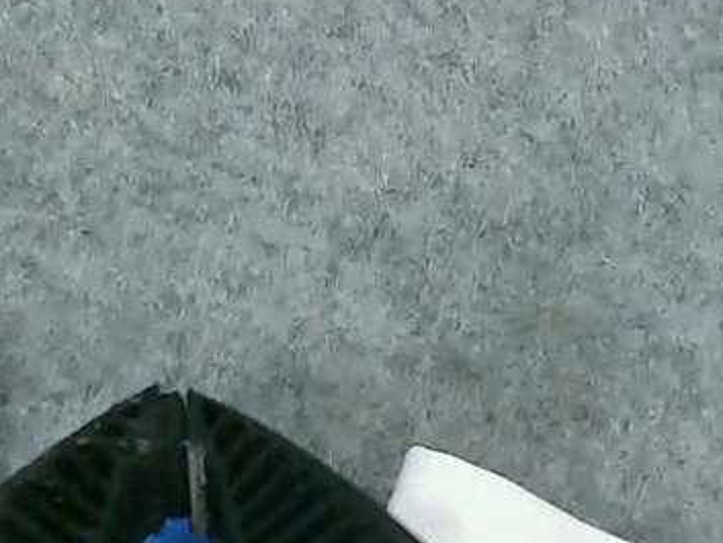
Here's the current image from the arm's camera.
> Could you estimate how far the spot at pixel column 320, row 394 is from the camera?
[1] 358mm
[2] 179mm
[2] 179mm
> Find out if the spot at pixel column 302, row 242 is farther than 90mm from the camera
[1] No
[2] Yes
[2] Yes
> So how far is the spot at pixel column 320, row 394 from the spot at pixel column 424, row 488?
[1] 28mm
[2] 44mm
[1] 28mm
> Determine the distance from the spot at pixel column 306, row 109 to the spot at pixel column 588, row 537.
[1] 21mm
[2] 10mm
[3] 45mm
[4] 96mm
[4] 96mm
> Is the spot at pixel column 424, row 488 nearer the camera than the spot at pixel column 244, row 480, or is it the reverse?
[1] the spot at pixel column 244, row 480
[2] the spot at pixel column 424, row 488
[1] the spot at pixel column 244, row 480
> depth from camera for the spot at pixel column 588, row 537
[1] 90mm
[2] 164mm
[2] 164mm
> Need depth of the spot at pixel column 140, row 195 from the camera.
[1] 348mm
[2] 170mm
[2] 170mm
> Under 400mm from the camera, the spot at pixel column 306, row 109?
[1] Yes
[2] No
[1] Yes
